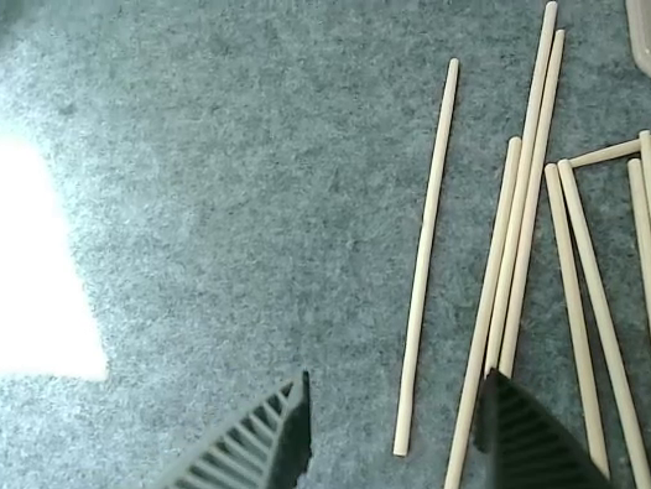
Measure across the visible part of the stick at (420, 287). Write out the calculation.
Actual size ≈ 19.1 cm
Opposite edges: (399, 454), (451, 61)
Size in pixels = sqrt((451 - 399)^2 + (454 - 61)^2) = 396 px
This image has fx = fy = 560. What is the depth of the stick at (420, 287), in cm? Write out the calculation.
Depth = focal length * actual size / size in pixels = 560 * 19.1 / 396 = 27.0 cm
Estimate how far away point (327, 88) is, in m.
0.291
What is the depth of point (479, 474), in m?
0.228
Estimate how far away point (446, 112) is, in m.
0.272
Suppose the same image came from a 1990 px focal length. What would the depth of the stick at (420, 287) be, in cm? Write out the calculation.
Depth = focal length * actual size / size in pixels = 1990 * 19.1 / 396 = 96.0 cm
